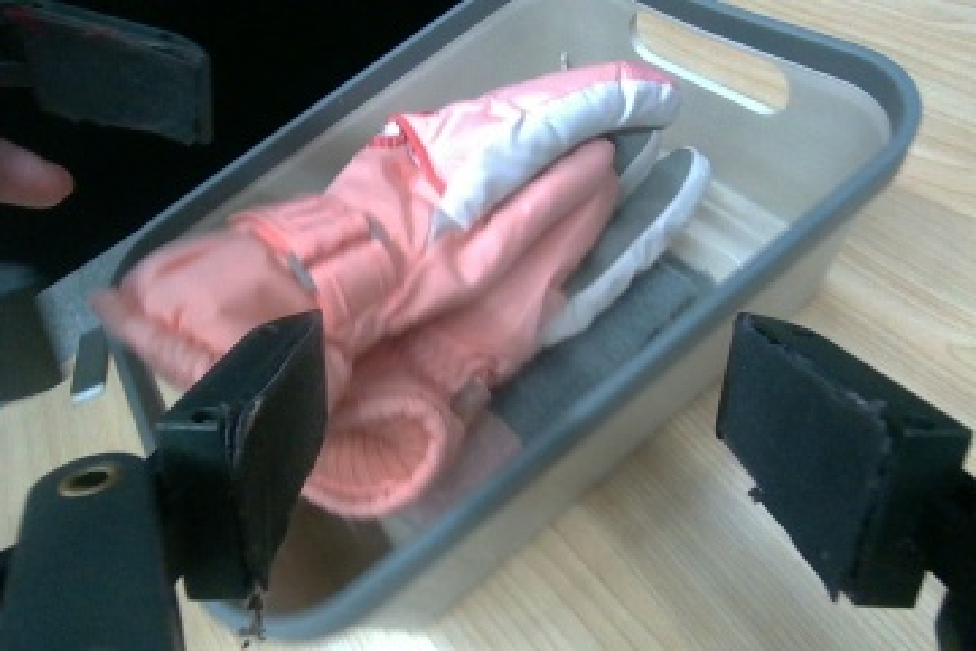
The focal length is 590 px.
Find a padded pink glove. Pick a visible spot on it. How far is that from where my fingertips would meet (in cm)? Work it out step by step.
Where the fingertips would meet: at (512, 359), depth: about 11.2 cm
Padded pink glove: at (380, 250), depth: about 15.8 cm
Forward = object depth - fingertip depth = 15.8 - 11.2 = 4.6 cm
Right of the fingertips: about -3.1 cm
Down from the fingertips: about -2.6 cm
Distance = sqrt(forward^2 + right^2 + down^2) = sqrt(4.6^2 + (-3.1)^2 + (-2.6)^2) = 6.1 cm
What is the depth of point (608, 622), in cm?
20.6
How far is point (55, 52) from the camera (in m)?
0.134
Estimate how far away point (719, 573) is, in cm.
20.4
